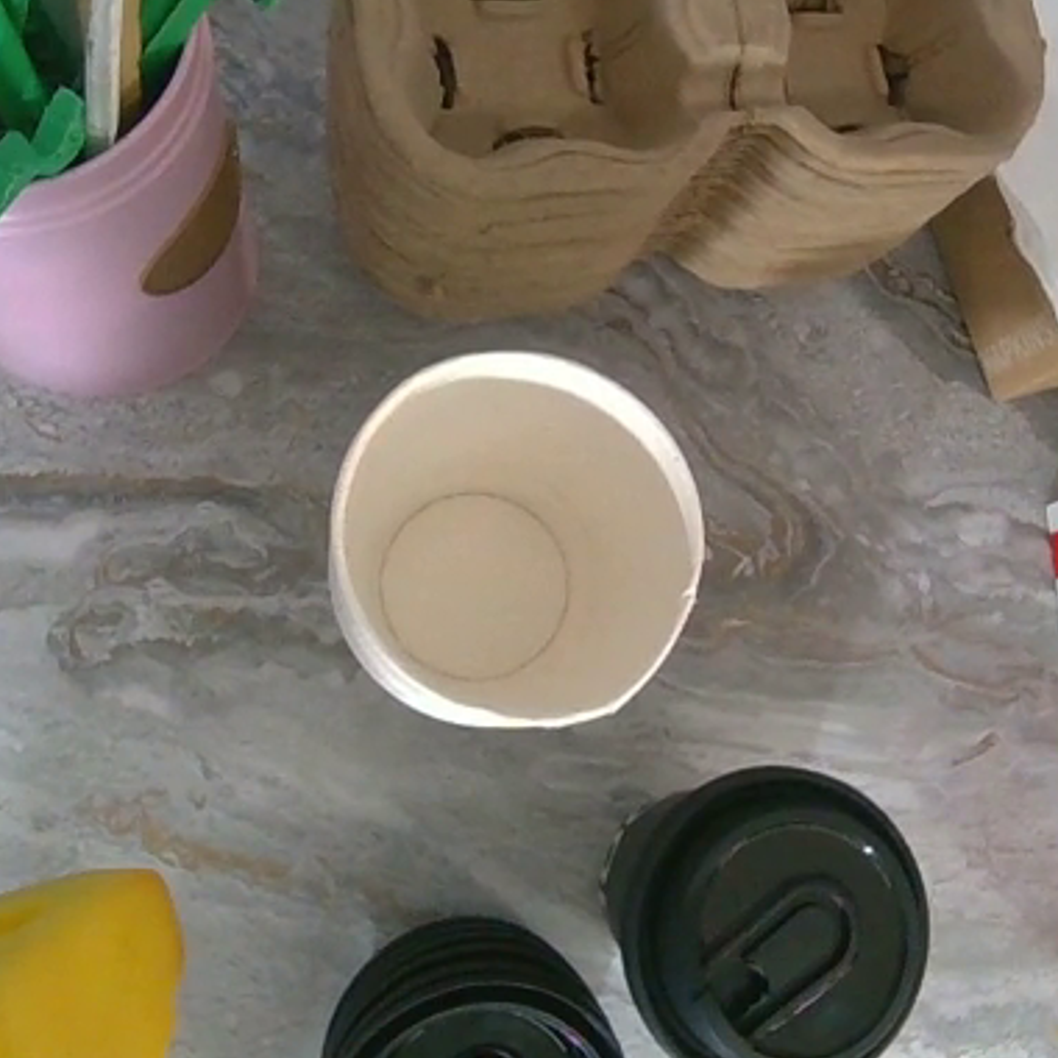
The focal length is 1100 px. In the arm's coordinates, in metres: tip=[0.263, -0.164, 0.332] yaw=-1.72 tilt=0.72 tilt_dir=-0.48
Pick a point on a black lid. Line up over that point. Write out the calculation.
Black lid: at (775, 942)
Where the gripper would land: (440, 804)
Error right in the picture ≈ 0.082 m
Error up in the picture ≈ -0.032 m
Picture right, in the arm's axes = (cos(yaw), sin(yaw)) = (cos(-1.72), sin(-1.72)) = (-0.149, -0.989)
Picture up, in the arm's axes = (-sin(yaw), cos(yaw)) = (0.989, -0.149)
Move = error right × picture right + error up × picture up = 0.082 × (-0.149, -0.989) + (-0.032) × (0.989, -0.149) = (-0.044, -0.076) m
New position = tip + move = (0.263, -0.164) + (-0.044, -0.076) = (0.219, -0.240) m
Distance to move = √((-0.044)² + (-0.076)²) = 0.088 m
Lined up before moving (within 0.02 m)? 0.088 ≥ 0.02, so no
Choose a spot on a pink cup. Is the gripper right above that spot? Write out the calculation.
Pink cup: at (112, 282)
Where the gripper would land: (440, 804)
Error right in the picture ≈ -0.102 m
Error up in the picture ≈ 0.143 m
Picture right, in the arm's axes = (cos(yaw), sin(yaw)) = (cos(-1.72), sin(-1.72)) = (-0.149, -0.989)
Picture up, in the arm's axes = (-sin(yaw), cos(yaw)) = (0.989, -0.149)
Move = error right × picture right + error up × picture up = -0.102 × (-0.149, -0.989) + 0.143 × (0.989, -0.149) = (0.157, 0.080) m
New position = tip + move = (0.263, -0.164) + (0.157, 0.080) = (0.420, -0.084) m
Distance to move = √(0.157² + 0.080²) = 0.176 m
Lined up (within 0.02 m)? 0.176 ≥ 0.02, so no
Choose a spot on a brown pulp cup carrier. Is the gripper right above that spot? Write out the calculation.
Brown pulp cup carrier: at (602, 65)
Where the gripper would land: (440, 804)
Error right in the picture ≈ 0.031 m
Error up in the picture ≈ 0.223 m
Picture right, in the arm's axes = (cos(yaw), sin(yaw)) = (cos(-1.72), sin(-1.72)) = (-0.149, -0.989)
Picture up, in the arm's axes = (-sin(yaw), cos(yaw)) = (0.989, -0.149)
Move = error right × picture right + error up × picture up = 0.031 × (-0.149, -0.989) + 0.223 × (0.989, -0.149) = (0.216, -0.064) m
New position = tip + move = (0.263, -0.164) + (0.216, -0.064) = (0.479, -0.228) m
Distance to move = √(0.216² + (-0.064)²) = 0.225 m
Lined up (within 0.02 m)? 0.225 ≥ 0.02, so no
